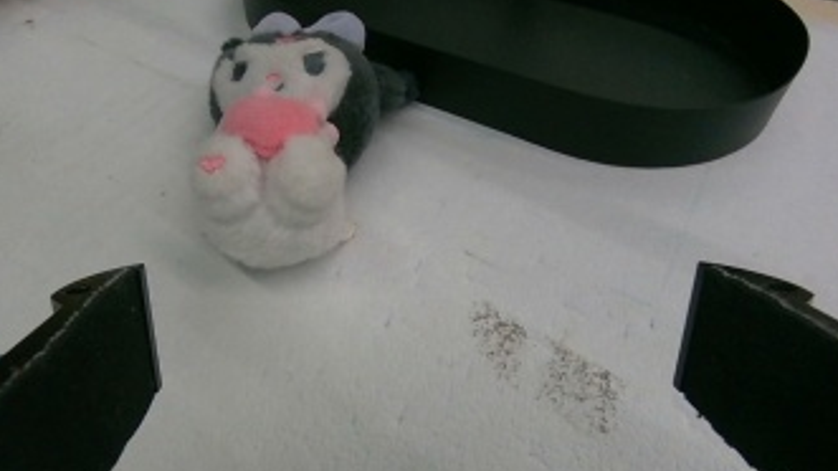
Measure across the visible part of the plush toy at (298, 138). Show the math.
Actual size ≈ 5.6 cm
Edge pixels: (211, 100), (353, 163)
Size in the image = √((353 − 211)² + (163 − 100)²) = 155 px
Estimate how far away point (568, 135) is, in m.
0.231
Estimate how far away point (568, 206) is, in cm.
21.7
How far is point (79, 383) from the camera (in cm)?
7.0
